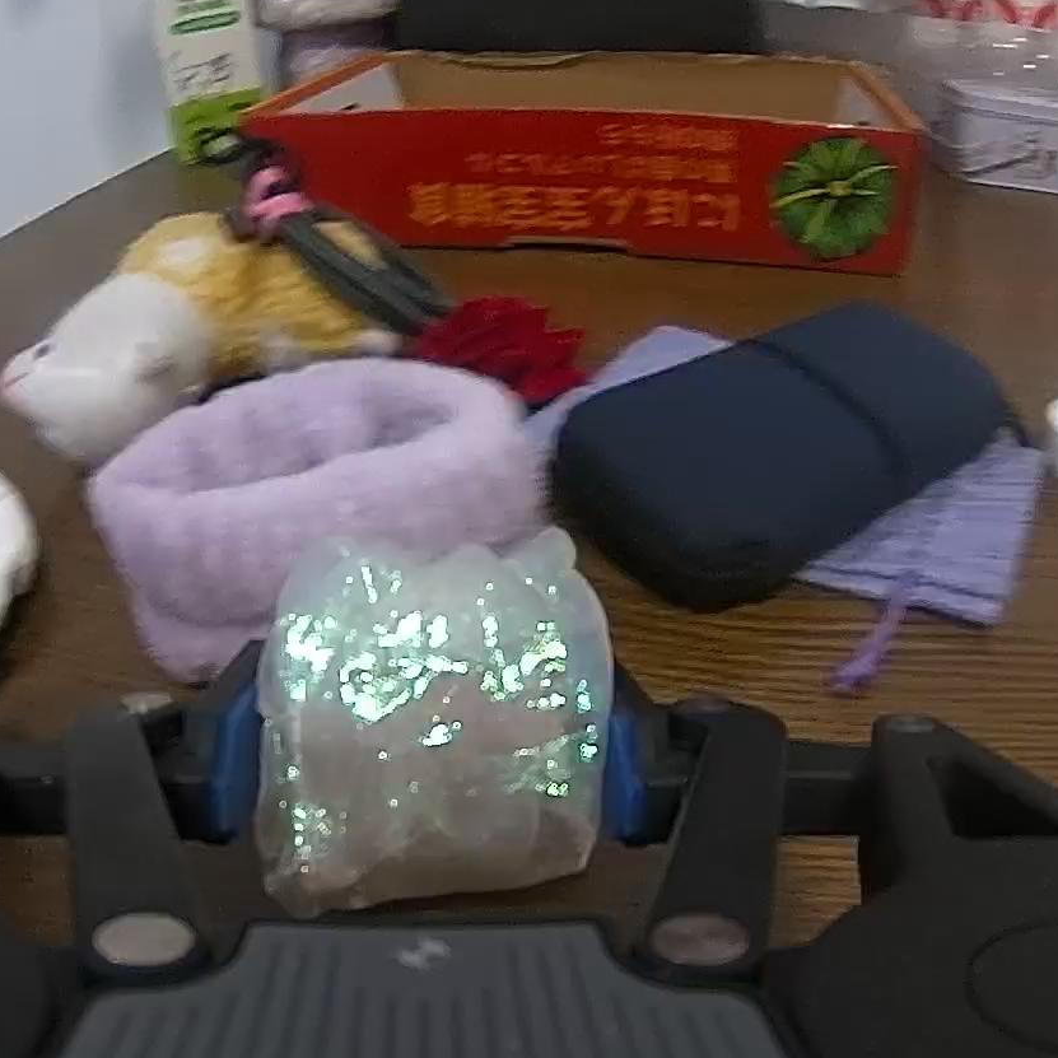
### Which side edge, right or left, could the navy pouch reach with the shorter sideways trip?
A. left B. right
B

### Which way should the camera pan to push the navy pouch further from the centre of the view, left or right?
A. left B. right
A

